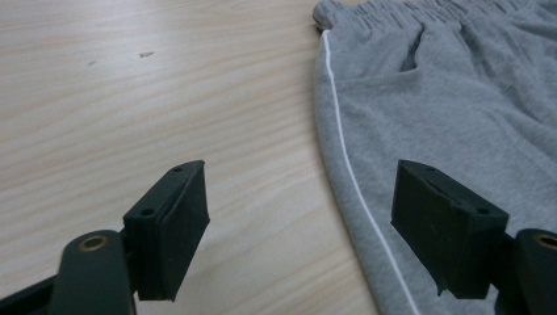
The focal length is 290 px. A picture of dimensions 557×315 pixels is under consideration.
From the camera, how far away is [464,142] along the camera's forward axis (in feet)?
0.66

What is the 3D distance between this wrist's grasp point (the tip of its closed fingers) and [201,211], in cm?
4.1

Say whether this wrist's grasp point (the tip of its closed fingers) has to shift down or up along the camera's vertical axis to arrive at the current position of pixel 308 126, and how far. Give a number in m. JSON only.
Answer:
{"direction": "up", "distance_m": 0.027}

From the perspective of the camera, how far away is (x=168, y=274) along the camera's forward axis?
0.07 m

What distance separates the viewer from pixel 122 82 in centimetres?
17.4

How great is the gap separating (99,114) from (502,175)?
0.846 feet

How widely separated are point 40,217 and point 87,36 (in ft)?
0.41

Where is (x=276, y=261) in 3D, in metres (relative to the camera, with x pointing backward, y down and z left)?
(-0.137, 0.050, 0.001)

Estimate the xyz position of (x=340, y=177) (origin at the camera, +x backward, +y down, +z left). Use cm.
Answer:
(-16.1, 1.1, -3.5)

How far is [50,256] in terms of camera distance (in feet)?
0.40

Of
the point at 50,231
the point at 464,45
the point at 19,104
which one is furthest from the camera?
the point at 464,45

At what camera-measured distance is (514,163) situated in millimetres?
198

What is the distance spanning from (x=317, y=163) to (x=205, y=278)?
0.09 metres

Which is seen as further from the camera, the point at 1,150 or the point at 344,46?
the point at 344,46

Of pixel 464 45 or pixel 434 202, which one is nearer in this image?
pixel 434 202

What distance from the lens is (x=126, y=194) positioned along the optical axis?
14.0 centimetres

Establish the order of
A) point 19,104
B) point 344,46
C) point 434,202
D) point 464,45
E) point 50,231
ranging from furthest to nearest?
point 464,45 → point 344,46 → point 19,104 → point 50,231 → point 434,202

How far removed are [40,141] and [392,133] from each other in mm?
204

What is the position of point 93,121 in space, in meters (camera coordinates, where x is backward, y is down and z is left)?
(-0.156, -0.020, 0.102)

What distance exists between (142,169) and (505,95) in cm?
26.8

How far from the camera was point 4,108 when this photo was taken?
0.493ft

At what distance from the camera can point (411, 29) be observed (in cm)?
23.0

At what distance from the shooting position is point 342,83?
191 millimetres

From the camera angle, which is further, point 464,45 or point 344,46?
point 464,45

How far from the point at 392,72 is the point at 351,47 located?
0.04 metres

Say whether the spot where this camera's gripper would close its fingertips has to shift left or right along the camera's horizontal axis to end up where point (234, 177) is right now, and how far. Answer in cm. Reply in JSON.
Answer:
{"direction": "left", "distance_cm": 3.4}

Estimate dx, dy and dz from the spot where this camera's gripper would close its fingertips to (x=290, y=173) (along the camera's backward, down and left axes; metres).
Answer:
(-0.049, 0.002, 0.003)
